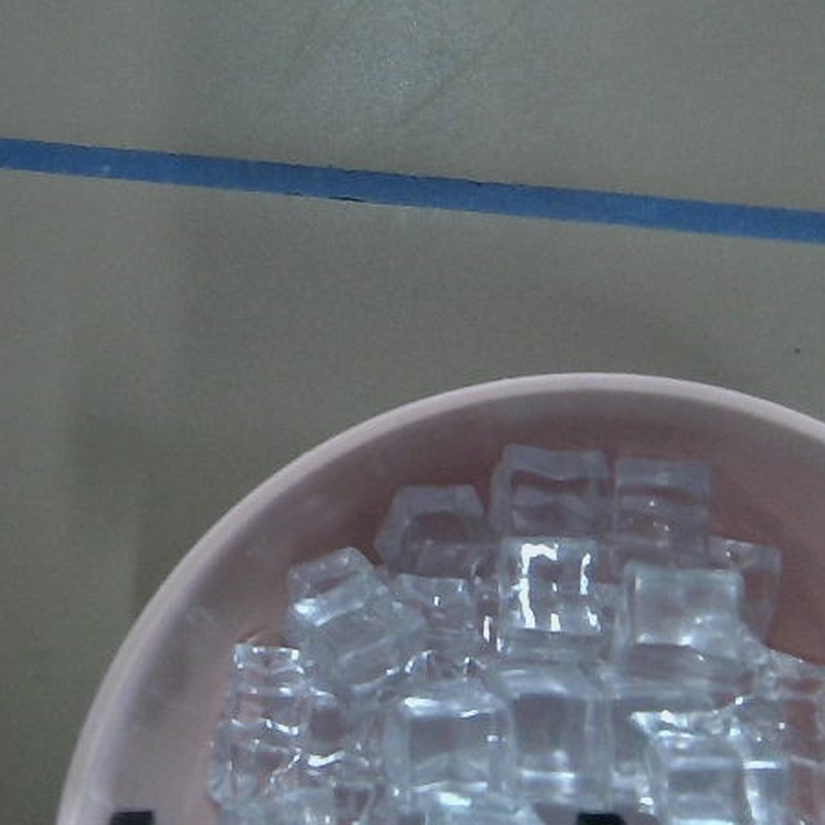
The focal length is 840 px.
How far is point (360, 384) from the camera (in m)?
0.263
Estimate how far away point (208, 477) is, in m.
0.262
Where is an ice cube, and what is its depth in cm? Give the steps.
Pixel: (437, 532)
Opposite edges: (378, 532), (493, 532)
Size in pixels = 493 − 378 = 115 px
Real size ≈ 2.9 cm
Distance from the camera = focal length × real size ÷ size in pixels = 840 × 2.9 ÷ 115 = 21.2 cm
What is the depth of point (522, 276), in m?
0.263
